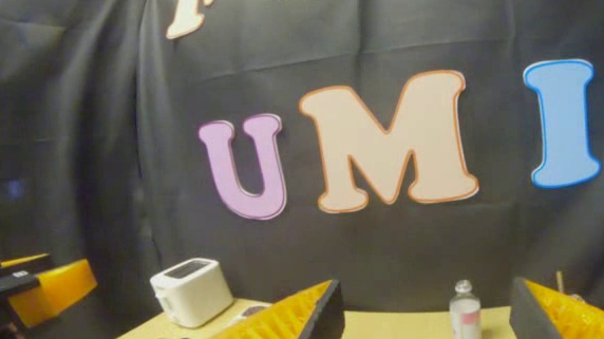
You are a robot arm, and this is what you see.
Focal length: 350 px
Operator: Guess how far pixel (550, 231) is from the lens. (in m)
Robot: 0.586 m from the camera.
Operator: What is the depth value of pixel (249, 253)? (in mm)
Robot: About 887 mm.
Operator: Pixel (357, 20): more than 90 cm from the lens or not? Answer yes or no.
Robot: no
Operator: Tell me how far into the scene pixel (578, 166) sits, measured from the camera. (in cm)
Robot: It's 52.4 cm away.
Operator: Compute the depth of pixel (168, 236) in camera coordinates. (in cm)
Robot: Maybe 99.4 cm.
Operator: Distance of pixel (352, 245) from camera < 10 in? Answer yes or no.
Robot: no
